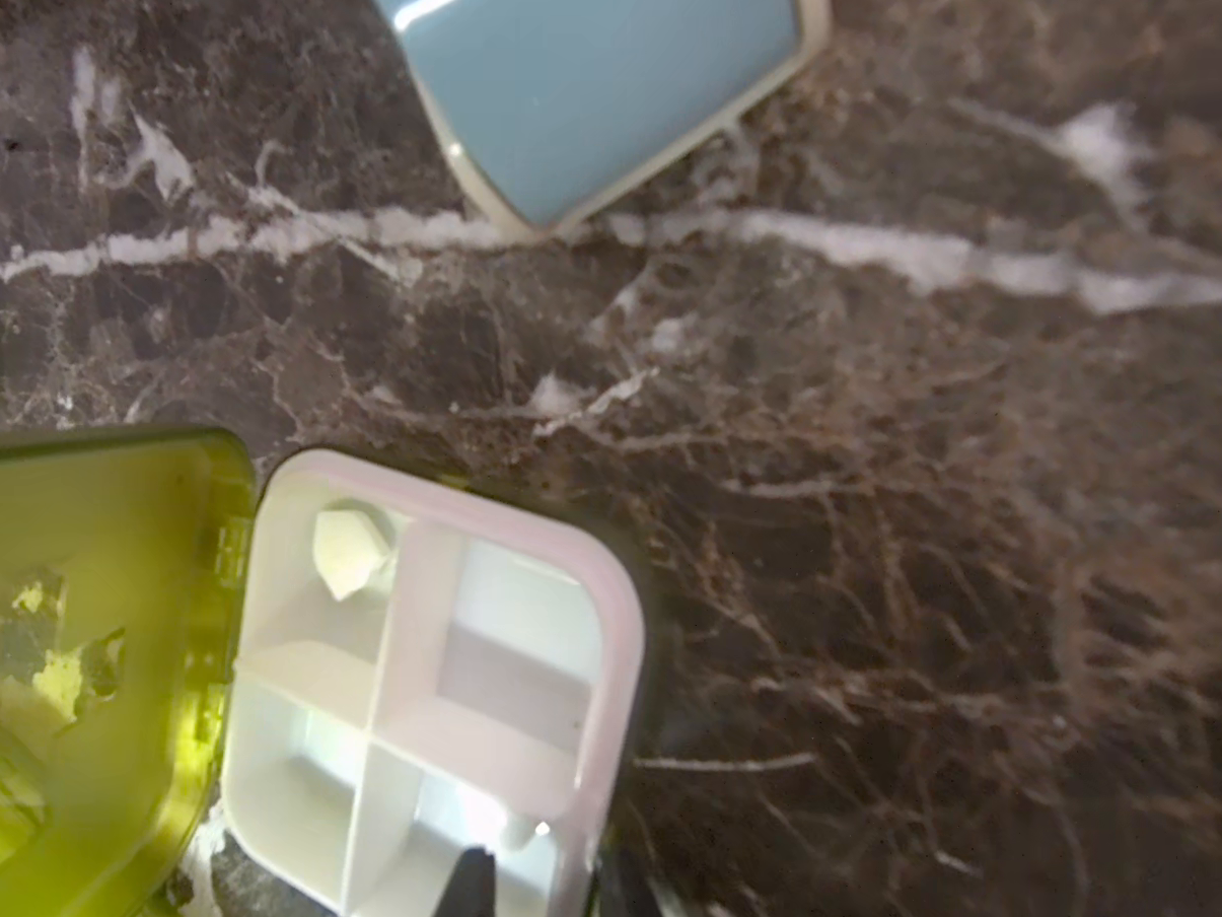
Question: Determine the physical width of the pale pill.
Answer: 1.2 cm

